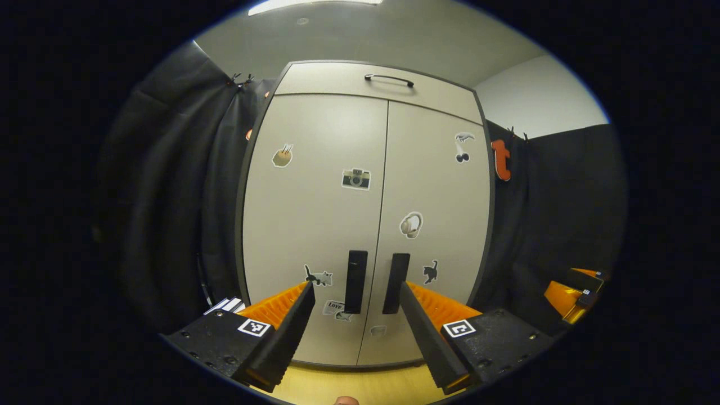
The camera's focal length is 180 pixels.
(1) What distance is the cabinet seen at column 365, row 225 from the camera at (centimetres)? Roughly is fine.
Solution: The depth is 29 cm.
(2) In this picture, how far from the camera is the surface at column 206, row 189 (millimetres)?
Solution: 531 mm or so.
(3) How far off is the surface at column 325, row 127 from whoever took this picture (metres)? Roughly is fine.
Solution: Roughly 0.30 m.
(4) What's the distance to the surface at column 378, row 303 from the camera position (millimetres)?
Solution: The surface at column 378, row 303 sits about 294 mm away.
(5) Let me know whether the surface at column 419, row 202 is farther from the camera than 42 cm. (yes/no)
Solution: No.
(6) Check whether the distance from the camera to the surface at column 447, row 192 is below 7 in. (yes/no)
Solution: No.
